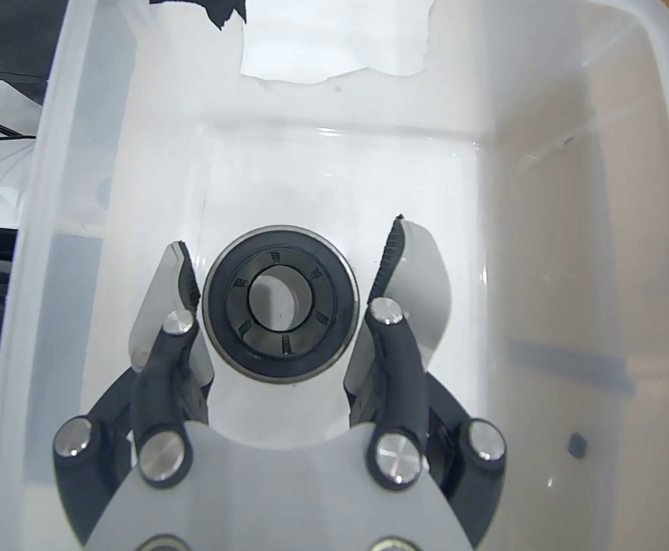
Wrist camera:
Along the camera's viewing axis, the point at column 551, row 116 is 14 centimetres out.
From the point at column 327, row 386 to the point at column 548, row 69 it is 18 centimetres.
The distance from the camera to the point at column 213, row 146 is 17 centimetres.
The estimated depth of the point at column 548, row 69 from the camera is 13 centimetres.
The camera sees the point at column 350, row 119 at a depth of 17 centimetres.
Checking the point at column 305, row 255 against the point at column 327, row 386, the farther from the camera turns out to be the point at column 327, row 386.
The camera sees the point at column 138, row 288 at a depth of 16 centimetres.
The Euclidean distance from the point at column 213, row 146 to the point at column 305, row 255 measures 11 centimetres.
